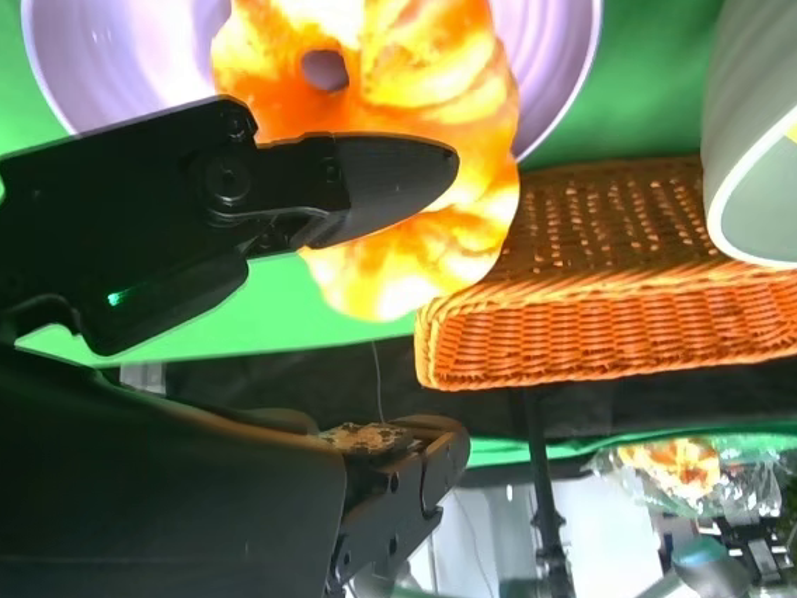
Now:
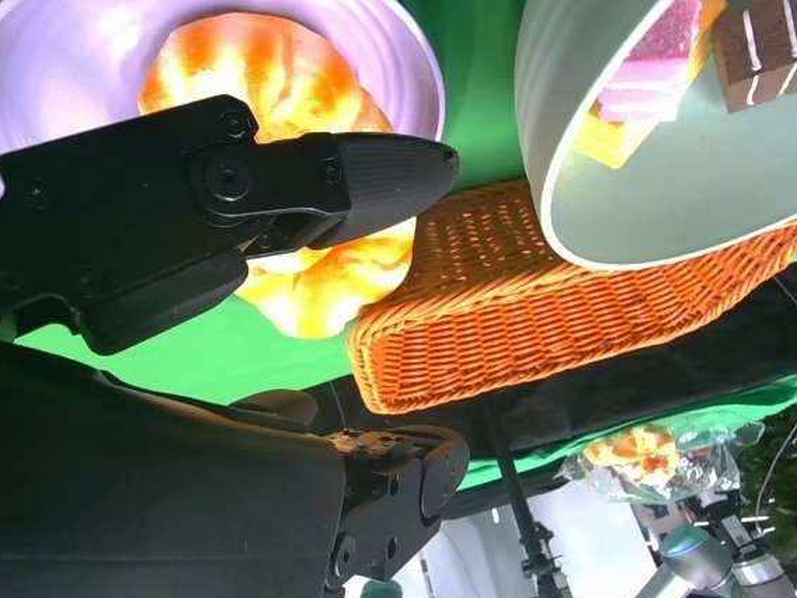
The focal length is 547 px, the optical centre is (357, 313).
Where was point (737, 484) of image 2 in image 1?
[775, 512]
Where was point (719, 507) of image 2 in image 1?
[748, 529]
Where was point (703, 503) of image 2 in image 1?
[732, 522]
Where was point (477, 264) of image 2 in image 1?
[577, 250]
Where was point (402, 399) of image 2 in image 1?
[454, 375]
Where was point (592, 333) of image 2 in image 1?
[674, 340]
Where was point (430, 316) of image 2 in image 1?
[515, 301]
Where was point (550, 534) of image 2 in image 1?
[562, 520]
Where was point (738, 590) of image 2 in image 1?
out of view
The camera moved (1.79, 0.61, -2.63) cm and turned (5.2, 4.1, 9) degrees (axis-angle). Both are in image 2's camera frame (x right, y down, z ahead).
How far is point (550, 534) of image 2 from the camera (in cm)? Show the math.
Match in image 1: (562, 520)
Lens distortion: small
With the camera's turn undone = (562, 520) rotated by (-5.2, -4.1, -9) degrees = (559, 540)
Parallax in x = 559 - 550 = 9 px, too small to triangulate
Depth by eye: about 142.0 cm
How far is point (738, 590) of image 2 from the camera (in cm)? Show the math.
Match in image 1: out of view, so can't triangulate
Depth by eye: about 102.7 cm
